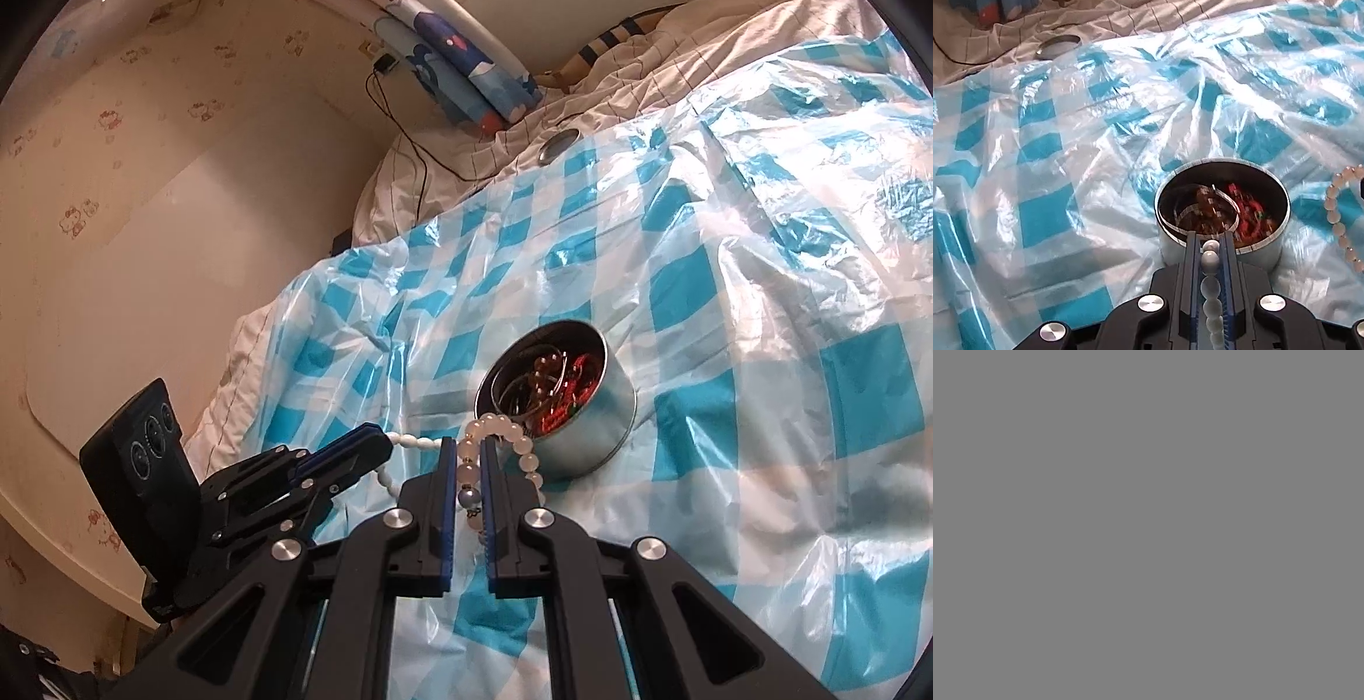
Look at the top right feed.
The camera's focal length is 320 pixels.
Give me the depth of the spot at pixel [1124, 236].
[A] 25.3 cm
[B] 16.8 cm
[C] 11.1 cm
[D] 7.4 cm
A
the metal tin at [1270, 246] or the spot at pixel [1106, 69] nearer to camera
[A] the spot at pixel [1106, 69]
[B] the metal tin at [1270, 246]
B
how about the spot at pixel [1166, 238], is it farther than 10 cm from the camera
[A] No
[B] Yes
B
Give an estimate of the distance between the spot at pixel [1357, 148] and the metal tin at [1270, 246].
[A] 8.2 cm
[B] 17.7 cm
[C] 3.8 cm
B
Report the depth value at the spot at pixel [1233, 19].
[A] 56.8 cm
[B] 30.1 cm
A
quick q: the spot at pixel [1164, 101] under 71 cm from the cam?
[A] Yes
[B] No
A
